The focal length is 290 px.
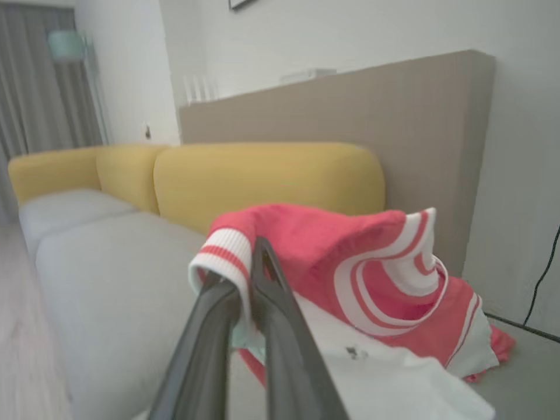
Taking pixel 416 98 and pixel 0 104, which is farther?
pixel 0 104

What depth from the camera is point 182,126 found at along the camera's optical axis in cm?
175.5

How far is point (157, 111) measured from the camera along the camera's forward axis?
1.921m

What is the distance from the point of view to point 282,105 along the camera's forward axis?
117.1cm

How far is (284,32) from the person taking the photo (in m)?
1.412

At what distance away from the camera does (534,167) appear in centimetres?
92.7

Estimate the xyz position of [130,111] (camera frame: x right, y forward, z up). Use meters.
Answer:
(-1.250, 2.274, 0.833)

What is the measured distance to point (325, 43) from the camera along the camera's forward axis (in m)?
1.288

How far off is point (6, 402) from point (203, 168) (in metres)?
1.033

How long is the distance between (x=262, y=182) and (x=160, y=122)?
1416 mm

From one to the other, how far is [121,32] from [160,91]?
0.723 meters

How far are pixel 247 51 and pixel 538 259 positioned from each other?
158.2 centimetres

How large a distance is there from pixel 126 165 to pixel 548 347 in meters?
1.956

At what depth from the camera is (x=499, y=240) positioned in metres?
1.036

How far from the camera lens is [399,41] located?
43.09 inches

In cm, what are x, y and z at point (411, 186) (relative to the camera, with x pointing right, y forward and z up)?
(39.1, 90.8, 6.8)

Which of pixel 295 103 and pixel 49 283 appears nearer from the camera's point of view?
pixel 49 283

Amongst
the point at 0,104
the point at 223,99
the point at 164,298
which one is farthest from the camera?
the point at 0,104

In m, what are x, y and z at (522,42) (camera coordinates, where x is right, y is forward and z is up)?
(0.693, 0.881, 0.479)

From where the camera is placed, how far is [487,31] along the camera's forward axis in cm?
92.7

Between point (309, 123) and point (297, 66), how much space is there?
0.479 m

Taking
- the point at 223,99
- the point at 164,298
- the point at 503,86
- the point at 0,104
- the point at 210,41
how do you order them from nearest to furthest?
the point at 164,298
the point at 503,86
the point at 223,99
the point at 210,41
the point at 0,104
